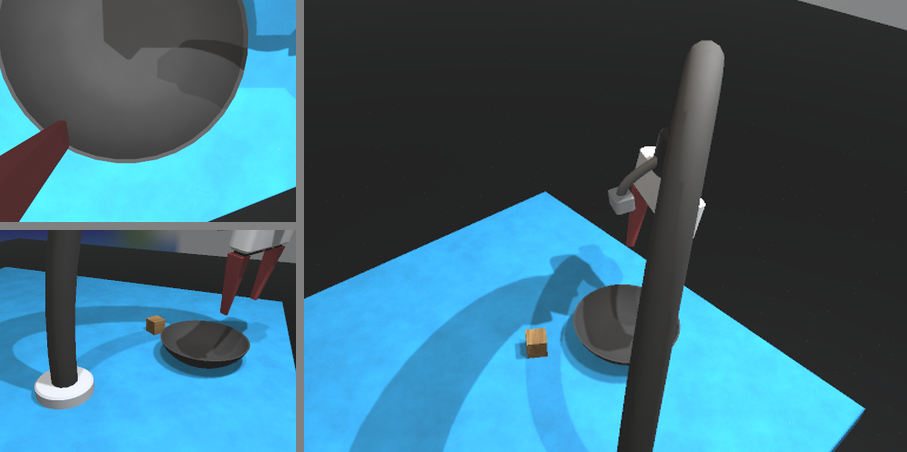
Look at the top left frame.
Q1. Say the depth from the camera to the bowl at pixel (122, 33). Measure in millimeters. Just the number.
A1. 220

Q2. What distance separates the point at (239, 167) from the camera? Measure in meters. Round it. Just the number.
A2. 0.24

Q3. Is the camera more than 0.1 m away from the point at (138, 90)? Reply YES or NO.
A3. YES

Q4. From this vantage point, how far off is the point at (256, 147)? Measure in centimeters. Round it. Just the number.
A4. 23

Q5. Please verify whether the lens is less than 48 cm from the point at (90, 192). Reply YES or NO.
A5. YES

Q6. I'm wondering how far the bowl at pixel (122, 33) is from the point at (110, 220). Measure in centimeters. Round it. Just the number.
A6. 17

